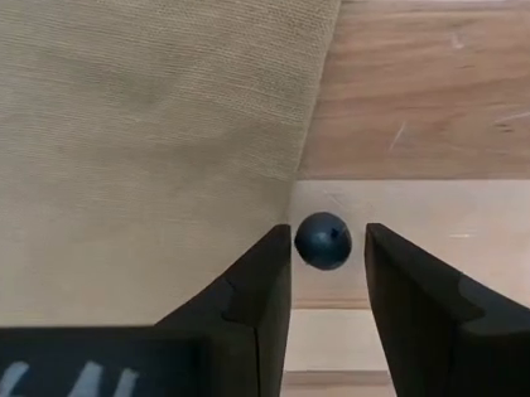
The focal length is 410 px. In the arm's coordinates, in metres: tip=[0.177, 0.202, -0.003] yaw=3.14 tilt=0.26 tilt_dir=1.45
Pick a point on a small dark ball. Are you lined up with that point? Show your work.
Small dark ball: pixel (321, 237)
Going straight down, the gripper lands at: (333, 240)
Offset right in the picture ≈ -0.004 m
Offset up in the picture ≈ 0.002 m
Picture right, in the arm's axes = (cos(yaw), sin(yaw)) = (cos(3.14), sin(3.14)) = (-1.000, 0.002)
Picture up, in the arm's axes = (-sin(yaw), cos(yaw)) = (-0.002, -1.000)
Move = offset right × picture right + offset up × picture up = -0.004 × (-1.000, 0.002) + 0.002 × (-0.002, -1.000) = (0.004, -0.002) m
Target = tip + move = (0.177, 0.202) + (0.004, -0.002) = (0.181, 0.200) m
Length of the move = √(0.004² + (-0.002)²) = 0.004 m
Lined up (within 0.02 m)? 0.004 < 0.02, so yes
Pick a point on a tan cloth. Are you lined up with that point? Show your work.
Tan cloth: pixel (102, 67)
Going straight down, the gripper lands at: (333, 240)
Offset right in the picture ≈ -0.052 m
Offset up in the picture ≈ 0.046 m
Picture right, in the arm's axes = (cos(yaw), sin(yaw)) = (cos(3.14), sin(3.14)) = (-1.000, 0.002)
Picture up, in the arm's axes = (-sin(yaw), cos(yaw)) = (-0.002, -1.000)
Move = offset right × picture right + offset up × picture up = -0.052 × (-1.000, 0.002) + 0.046 × (-0.002, -1.000) = (0.052, -0.046) m
Target = tip + move = (0.177, 0.202) + (0.052, -0.046) = (0.229, 0.156) m
Length of the move = √(0.052² + (-0.046)²) = 0.069 m
Lined up (within 0.02 m)? 0.069 ≥ 0.02, so no
